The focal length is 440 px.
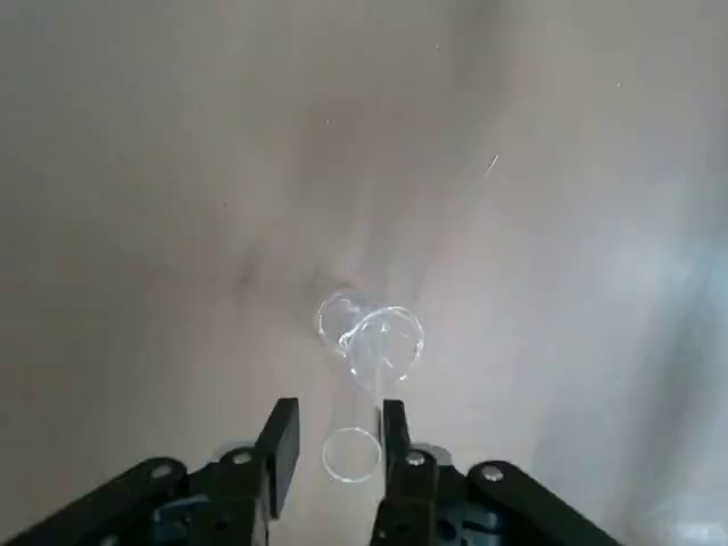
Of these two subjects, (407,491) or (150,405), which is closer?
(407,491)

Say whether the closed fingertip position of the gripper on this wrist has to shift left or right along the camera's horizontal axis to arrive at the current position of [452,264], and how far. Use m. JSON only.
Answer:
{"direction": "right", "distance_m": 0.072}

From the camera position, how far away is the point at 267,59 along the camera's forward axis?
24.1 centimetres

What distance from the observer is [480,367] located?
361 millimetres

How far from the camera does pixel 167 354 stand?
0.828 feet

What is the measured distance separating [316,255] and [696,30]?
0.395 m

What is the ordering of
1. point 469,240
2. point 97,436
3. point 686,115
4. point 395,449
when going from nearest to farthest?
point 395,449 → point 97,436 → point 469,240 → point 686,115

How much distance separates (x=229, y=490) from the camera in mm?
94

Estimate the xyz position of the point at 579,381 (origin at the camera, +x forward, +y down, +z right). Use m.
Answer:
(0.421, 0.098, 0.205)

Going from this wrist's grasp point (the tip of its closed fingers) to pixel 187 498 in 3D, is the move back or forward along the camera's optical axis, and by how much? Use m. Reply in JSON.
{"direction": "back", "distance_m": 0.060}

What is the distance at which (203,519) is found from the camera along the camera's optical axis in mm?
80

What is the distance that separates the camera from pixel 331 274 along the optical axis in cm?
28.6

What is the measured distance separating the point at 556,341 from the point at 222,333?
0.289 m

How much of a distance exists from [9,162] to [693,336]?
2.029 feet

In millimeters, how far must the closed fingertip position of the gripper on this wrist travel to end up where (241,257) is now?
137

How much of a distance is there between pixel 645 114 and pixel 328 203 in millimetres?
303

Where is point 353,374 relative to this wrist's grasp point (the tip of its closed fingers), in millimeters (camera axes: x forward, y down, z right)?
(154, 16, -1)

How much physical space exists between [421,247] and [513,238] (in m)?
0.085

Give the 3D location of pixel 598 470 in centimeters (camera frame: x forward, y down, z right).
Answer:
(46.8, 20.5, 24.9)

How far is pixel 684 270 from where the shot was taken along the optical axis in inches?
17.94

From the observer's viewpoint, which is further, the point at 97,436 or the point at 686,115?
the point at 686,115

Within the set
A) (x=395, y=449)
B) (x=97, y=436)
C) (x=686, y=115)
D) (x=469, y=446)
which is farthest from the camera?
(x=686, y=115)

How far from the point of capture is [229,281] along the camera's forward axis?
0.259m

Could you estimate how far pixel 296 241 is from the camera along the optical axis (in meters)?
0.271

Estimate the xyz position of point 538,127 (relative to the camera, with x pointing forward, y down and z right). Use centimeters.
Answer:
(33.3, -11.5, 13.1)

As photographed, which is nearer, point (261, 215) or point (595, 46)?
point (261, 215)

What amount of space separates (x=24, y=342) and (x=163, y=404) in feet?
0.253
